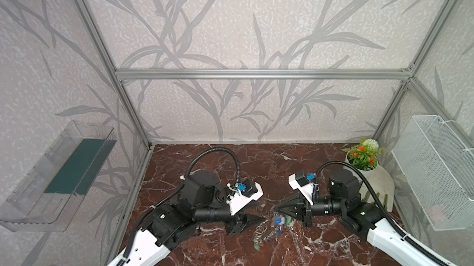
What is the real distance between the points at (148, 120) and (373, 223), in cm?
105.8
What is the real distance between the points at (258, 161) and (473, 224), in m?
0.80
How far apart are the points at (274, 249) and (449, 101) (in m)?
0.80
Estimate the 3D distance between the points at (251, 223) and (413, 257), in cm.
34.9
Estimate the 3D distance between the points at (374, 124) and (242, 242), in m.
0.88
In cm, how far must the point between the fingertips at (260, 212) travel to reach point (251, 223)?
4.6
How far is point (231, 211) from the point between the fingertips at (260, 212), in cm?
10.2
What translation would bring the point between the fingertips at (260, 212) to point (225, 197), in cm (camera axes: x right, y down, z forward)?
-9.3, -4.2, -2.3
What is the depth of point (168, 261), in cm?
85.9
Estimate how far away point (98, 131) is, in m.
0.89
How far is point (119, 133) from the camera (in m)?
1.04
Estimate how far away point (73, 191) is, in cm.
60.3
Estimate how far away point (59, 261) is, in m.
0.72
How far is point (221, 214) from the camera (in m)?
0.56
